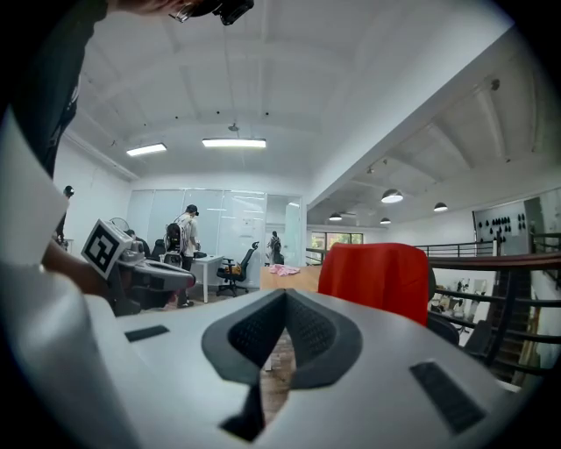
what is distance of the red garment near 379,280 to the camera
Maybe 0.203 metres.

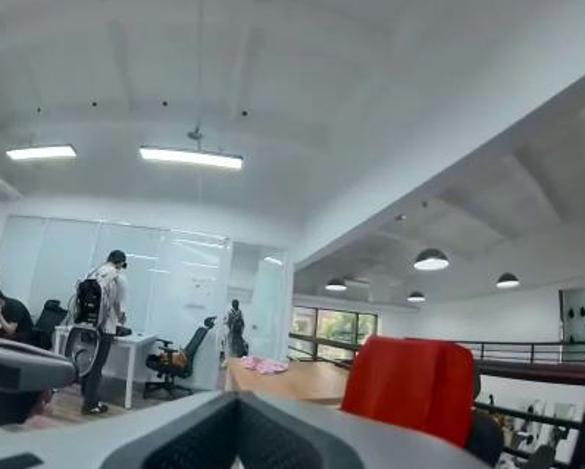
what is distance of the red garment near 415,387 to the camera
Maybe 0.401 metres.

